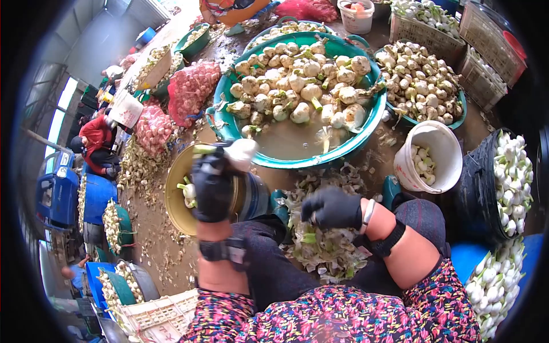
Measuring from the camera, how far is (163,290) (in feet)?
2.641

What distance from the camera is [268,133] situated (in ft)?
1.700

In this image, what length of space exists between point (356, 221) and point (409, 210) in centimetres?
15.4

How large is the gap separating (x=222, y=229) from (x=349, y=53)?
2.155 ft

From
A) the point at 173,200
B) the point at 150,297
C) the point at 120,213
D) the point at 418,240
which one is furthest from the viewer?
the point at 120,213

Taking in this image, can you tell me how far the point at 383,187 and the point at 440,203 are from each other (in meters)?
0.291

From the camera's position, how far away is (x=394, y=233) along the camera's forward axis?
0.718 ft

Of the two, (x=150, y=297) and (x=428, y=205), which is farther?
(x=150, y=297)

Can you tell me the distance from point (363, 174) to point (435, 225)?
1.620ft

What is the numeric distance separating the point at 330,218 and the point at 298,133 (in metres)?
0.294

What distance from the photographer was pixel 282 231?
56.4cm

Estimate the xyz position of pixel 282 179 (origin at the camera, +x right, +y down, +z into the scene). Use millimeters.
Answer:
(-8, 43, 823)

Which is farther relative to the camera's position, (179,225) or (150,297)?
(150,297)

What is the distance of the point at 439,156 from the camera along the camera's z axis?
0.524m

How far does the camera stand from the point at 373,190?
68.6 cm

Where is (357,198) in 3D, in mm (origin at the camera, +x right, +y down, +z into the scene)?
(114, 43, 256)

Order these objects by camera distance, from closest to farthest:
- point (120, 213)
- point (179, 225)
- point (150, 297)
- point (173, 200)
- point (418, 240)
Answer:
point (418, 240)
point (179, 225)
point (173, 200)
point (150, 297)
point (120, 213)

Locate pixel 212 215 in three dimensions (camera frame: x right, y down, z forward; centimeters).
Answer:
(-11.2, 7.1, 25.7)

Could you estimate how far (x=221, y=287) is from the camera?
259 millimetres

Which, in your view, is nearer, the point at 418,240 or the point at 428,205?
the point at 418,240

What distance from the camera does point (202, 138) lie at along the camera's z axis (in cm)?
104.2

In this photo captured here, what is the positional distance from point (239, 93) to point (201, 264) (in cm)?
54.3

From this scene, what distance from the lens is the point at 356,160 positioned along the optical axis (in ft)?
2.412
